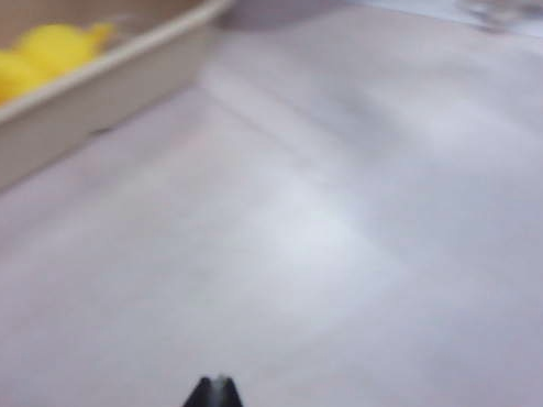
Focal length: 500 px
Query: please estimate depth for the point at (347,289)
In inches, please. Roughly is fine. Answer in JSON.
Result: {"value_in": 7}
Query: How far off is the point at (54,270) from whoever took this picture? In inches, please. Roughly is fine. Answer in JSON.
Result: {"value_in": 7}
Query: How far into the scene is the point at (498,321), counting from the camera? In inches, please. Roughly is fine. Answer in JSON.
Result: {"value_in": 7}
